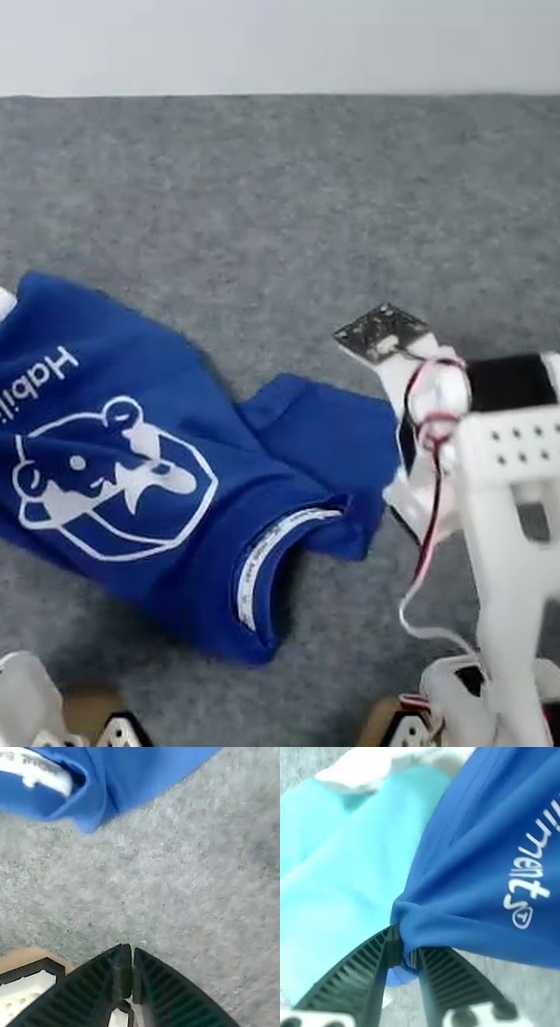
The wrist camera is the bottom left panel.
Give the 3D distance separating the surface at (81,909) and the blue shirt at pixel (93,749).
87 millimetres

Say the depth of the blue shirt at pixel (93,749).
158 millimetres

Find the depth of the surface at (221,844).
179 millimetres

